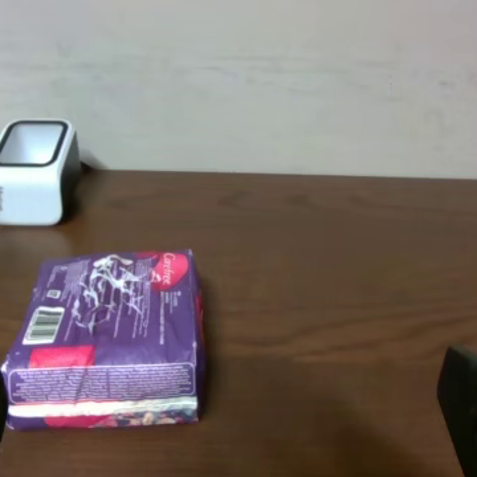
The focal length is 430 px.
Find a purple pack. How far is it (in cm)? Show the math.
Location: (104, 366)
Endpoints: (14, 343), (202, 337)
Span in the image = √((202 - 14)² + (343 - 337)²) = 188 px
True span ≈ 11.1 cm
Distance = focal length × true span / span in the image = 430 × 11.1 / 188 = 25.4 cm
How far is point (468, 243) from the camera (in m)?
0.45
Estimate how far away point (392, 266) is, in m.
0.42
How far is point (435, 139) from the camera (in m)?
0.57
